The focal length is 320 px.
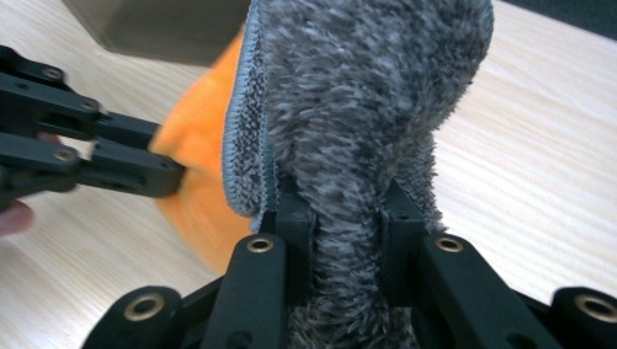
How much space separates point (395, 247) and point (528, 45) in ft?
1.169

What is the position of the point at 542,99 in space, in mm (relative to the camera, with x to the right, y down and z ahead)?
(215, -69, 289)

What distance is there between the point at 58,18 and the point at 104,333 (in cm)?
39.2

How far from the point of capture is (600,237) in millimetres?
227

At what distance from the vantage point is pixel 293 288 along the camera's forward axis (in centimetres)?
7.6

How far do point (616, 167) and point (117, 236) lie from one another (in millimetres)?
387

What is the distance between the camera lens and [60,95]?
0.142 meters

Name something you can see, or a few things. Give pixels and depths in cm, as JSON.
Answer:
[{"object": "orange plush cloth", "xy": [194, 154], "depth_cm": 12.8}, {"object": "ribbed hem", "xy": [230, 146], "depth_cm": 9.2}]

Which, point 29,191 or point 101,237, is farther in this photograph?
point 101,237

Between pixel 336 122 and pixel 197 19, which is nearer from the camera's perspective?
pixel 336 122

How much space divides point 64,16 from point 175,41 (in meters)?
0.144

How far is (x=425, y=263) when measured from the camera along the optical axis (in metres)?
0.067

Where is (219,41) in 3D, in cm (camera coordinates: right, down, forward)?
(-7.5, -11.2, 26.6)

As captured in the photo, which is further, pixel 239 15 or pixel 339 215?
pixel 239 15

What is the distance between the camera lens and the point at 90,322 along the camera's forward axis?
191 mm

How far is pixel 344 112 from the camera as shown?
0.075 metres

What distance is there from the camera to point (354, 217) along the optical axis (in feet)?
0.256

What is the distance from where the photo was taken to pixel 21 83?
13.4cm
